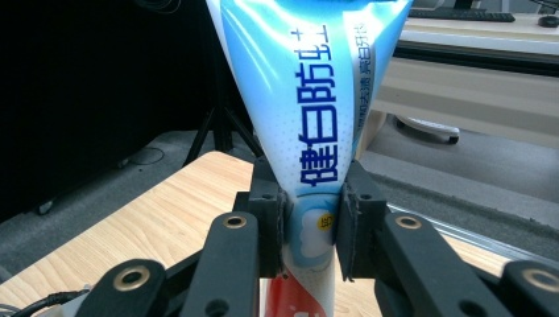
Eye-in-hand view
Could you check which is nearer to the camera, the spot at (205, 229) or the spot at (36, 202)? -> the spot at (205, 229)
In this picture, how far from the camera is the spot at (422, 50)? -> 1.06 metres
Find the distance between the spot at (98, 128) and the spot at (205, 229). -> 1.17 metres
camera to the spot at (418, 97) distance pls -> 1.35 metres
